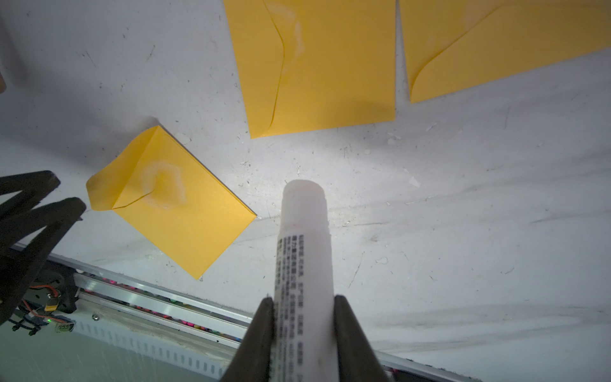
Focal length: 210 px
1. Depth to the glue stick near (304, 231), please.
9.0 cm
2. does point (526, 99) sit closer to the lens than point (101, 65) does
yes
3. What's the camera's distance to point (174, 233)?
22.0 cm
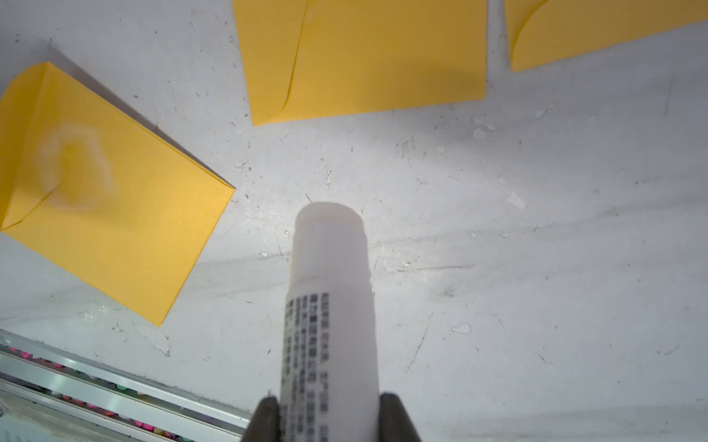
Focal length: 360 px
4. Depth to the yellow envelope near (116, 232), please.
20.6 cm
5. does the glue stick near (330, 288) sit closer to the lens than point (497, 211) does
yes
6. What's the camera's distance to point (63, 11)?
16.5 cm
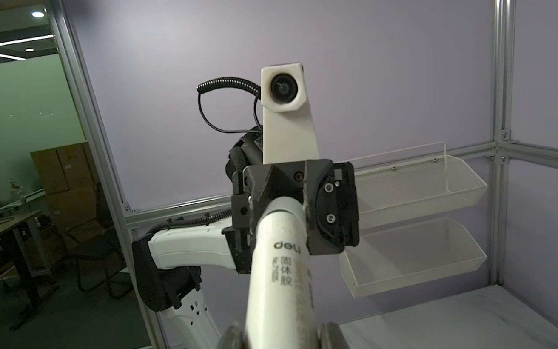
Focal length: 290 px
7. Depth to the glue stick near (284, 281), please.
10.0 cm
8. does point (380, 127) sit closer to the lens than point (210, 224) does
no
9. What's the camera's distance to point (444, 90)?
74.6 cm
